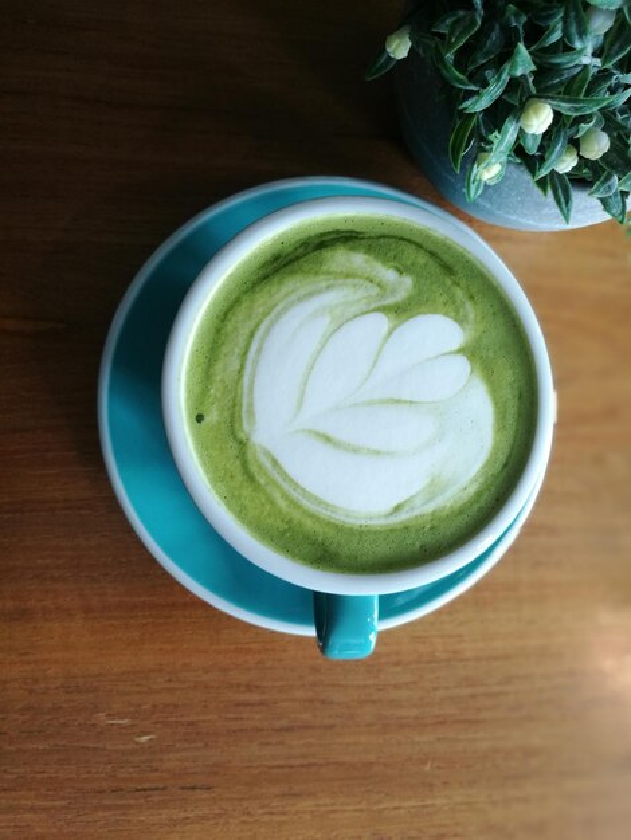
To grasp the matcha latte at (360,393), the gripper must open about ten centimetres.
The distance separating the matcha latte at (360,393) and the ceramic cup at (340,588) is roughly six centimetres.
A gripper closing on the ceramic cup at (340,588) needs an opening of about eleven centimetres.
